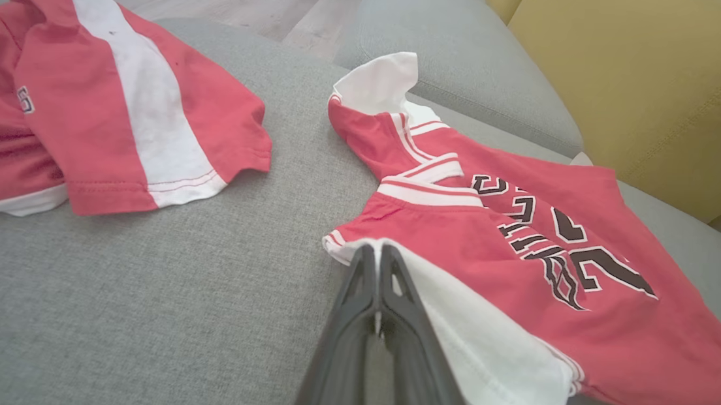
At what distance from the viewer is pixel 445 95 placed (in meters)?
0.603

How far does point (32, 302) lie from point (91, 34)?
0.183 m

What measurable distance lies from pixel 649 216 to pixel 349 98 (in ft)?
1.415

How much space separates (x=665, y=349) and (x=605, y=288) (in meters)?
0.062

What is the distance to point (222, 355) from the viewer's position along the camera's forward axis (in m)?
0.158

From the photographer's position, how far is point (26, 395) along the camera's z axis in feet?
0.424

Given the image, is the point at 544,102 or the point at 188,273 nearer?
the point at 188,273

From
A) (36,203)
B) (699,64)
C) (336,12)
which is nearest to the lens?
(36,203)

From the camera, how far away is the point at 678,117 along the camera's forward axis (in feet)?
1.794

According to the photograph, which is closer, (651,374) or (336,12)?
(651,374)

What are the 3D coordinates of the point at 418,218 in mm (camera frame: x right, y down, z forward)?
(41, 12, 224)

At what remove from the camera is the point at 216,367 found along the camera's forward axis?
0.506ft

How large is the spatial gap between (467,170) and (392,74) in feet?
0.392

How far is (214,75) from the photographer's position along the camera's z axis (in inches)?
10.54

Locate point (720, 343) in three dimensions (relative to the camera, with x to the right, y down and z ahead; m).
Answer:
(0.310, 0.120, 0.236)

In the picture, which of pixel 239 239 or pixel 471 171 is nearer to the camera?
pixel 239 239

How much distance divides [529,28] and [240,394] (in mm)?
1465

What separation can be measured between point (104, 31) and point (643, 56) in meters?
0.913

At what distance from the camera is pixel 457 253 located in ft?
0.664

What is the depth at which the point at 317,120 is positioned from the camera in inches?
11.99

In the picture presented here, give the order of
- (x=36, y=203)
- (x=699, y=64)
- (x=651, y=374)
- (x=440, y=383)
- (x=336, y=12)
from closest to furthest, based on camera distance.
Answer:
(x=440, y=383)
(x=36, y=203)
(x=651, y=374)
(x=699, y=64)
(x=336, y=12)

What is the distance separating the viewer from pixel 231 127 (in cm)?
23.4

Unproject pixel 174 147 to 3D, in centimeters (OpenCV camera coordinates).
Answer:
(-12.4, -3.7, 22.1)
